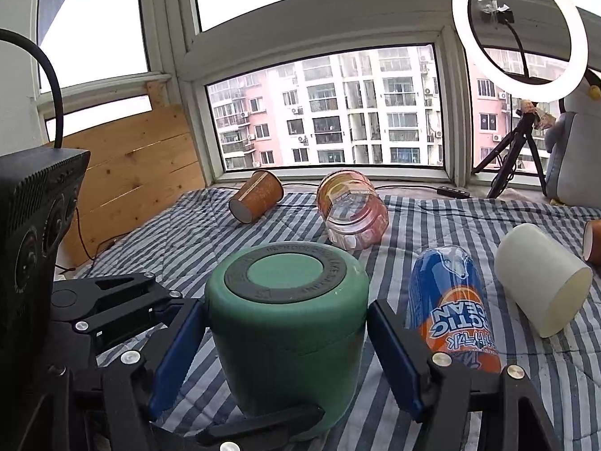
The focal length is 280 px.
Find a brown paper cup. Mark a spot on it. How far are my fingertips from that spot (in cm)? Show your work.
Where the fingertips would meet: at (286, 306), depth ~ 12.9 cm
Brown paper cup: at (257, 195), depth ~ 47.1 cm
Forward = object depth - fingertip depth = 47.1 - 12.9 = 34.2 cm
Right of the fingertips ~ -4.8 cm
Down from the fingertips ~ -9.6 cm
Distance = sqrt(forward**2 + right**2 + down**2) = sqrt(34.2**2 + (-4.8)**2 + (-9.6)**2) = 35.8 cm
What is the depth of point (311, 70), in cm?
59.2
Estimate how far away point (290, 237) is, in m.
0.410
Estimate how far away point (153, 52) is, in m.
0.635
